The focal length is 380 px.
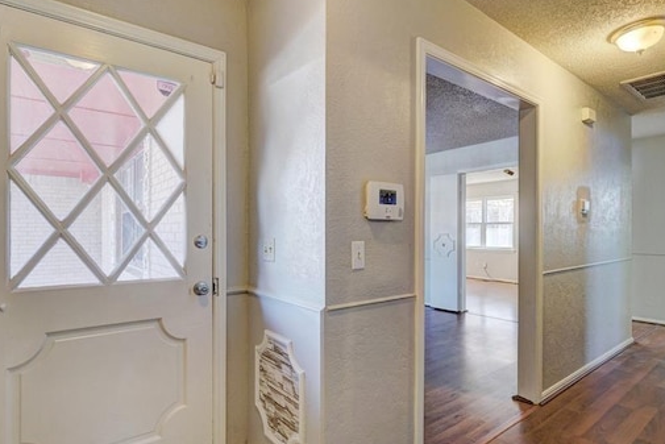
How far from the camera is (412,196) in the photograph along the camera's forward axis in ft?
5.88

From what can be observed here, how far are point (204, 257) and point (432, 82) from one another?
91.3 inches

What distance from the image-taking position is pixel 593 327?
11.0 feet

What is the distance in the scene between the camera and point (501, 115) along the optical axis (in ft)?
13.4

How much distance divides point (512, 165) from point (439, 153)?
53.3 inches

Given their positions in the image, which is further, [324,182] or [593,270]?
[593,270]

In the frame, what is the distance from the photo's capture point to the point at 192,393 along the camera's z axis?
178 cm

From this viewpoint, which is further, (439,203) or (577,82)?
(439,203)

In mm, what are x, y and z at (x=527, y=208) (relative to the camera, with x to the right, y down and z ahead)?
(1374, -88, 2742)

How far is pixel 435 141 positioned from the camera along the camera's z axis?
17.4ft

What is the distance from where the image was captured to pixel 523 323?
273cm

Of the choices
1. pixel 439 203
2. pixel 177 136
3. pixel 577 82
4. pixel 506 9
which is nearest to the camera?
pixel 177 136

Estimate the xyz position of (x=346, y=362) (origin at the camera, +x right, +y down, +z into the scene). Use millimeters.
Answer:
(58, 586, 1545)

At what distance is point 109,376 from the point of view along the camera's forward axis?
5.18ft

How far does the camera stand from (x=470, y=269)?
1007 cm

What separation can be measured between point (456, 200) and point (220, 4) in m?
4.72

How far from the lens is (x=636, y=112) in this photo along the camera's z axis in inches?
160

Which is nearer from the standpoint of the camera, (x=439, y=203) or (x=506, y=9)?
(x=506, y=9)

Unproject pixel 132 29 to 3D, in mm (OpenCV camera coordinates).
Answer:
(-878, -838, 1667)

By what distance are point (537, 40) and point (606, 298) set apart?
244 cm

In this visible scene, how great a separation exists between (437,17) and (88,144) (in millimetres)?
1730

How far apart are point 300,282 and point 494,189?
9.06m

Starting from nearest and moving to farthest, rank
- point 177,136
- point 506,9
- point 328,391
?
point 328,391, point 177,136, point 506,9
